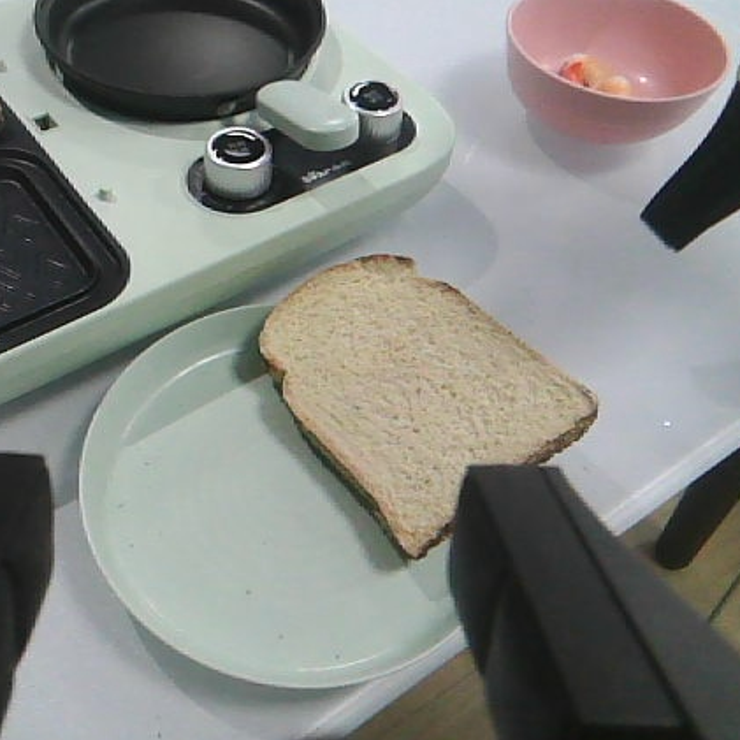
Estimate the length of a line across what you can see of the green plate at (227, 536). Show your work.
Physical size ~ 16.9 cm
Edges: (130, 365), (361, 680)
Size in the image = sqrt((361 - 130)**2 + (680 - 365)**2) = 391 px
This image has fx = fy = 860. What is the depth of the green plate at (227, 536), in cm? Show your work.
Distance from the camera = focal length * physical size / size in the image = 860 * 16.9 / 391 = 37.2 cm
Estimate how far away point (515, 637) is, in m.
0.088
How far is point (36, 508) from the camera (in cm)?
10.4
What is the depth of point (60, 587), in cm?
35.4
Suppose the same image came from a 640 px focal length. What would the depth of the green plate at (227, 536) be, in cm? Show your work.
Distance from the camera = focal length * physical size / size in the image = 640 * 16.9 / 391 = 27.7 cm
